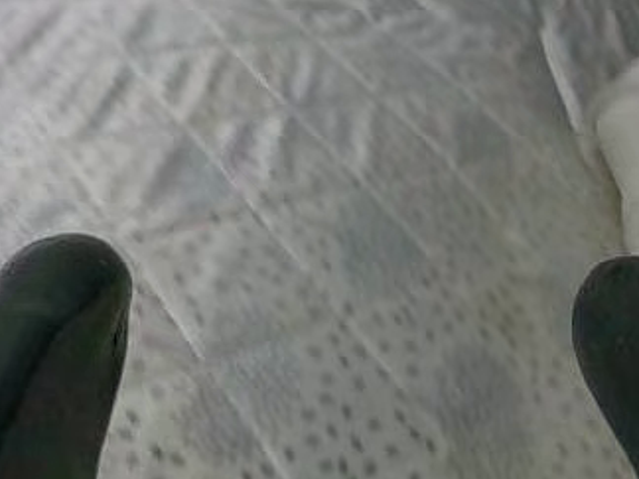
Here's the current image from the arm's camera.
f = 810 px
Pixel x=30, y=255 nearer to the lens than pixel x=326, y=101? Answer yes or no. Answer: yes
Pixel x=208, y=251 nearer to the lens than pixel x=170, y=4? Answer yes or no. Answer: yes
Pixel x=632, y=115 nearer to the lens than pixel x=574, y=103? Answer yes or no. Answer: yes
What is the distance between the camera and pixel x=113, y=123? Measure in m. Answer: approx. 0.588 m
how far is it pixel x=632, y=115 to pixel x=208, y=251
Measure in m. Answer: approx. 0.370 m
